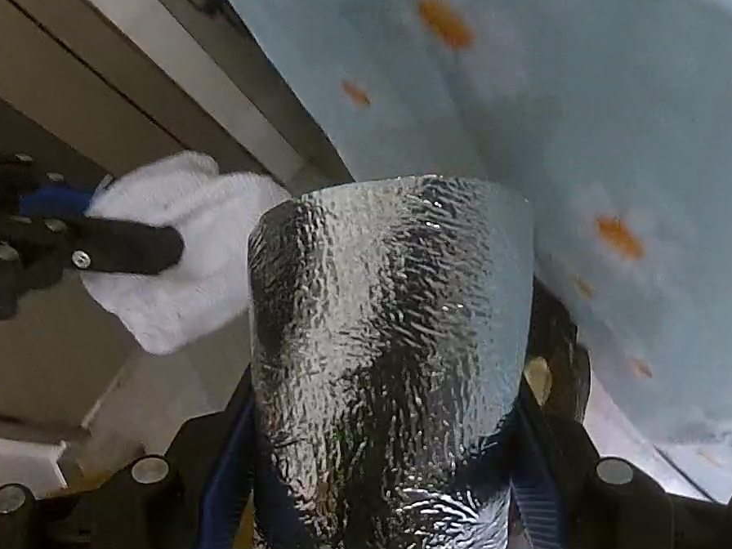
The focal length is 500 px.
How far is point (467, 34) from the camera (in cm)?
13.7
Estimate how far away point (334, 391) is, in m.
0.084
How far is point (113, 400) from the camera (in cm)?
114.3
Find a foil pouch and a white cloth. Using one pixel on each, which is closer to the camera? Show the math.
Foil pouch: at (391, 292), depth ≈ 8.9 cm
White cloth: at (173, 306), depth ≈ 15.7 cm
Comparison: 8.9 < 15.7
Answer: foil pouch
